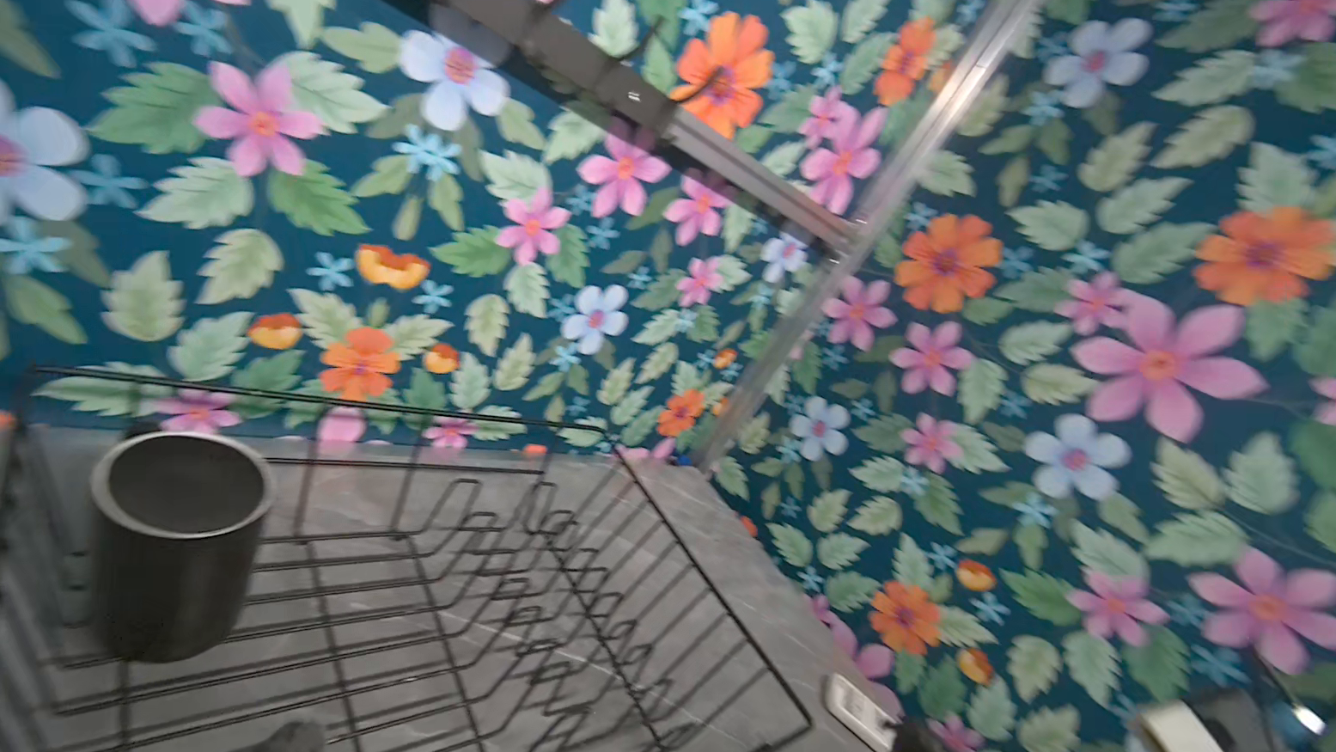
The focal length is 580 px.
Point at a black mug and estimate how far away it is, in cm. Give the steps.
Pixel: (179, 486)
Opposite edges: (182, 432), (182, 658)
Apparent span = 658 - 432 = 226 px
True span ≈ 12.3 cm
Depth = focal length · true span / apparent span = 580 · 12.3 / 226 = 31.6 cm
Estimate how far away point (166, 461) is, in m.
0.318
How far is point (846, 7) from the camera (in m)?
0.592
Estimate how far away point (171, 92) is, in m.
0.379
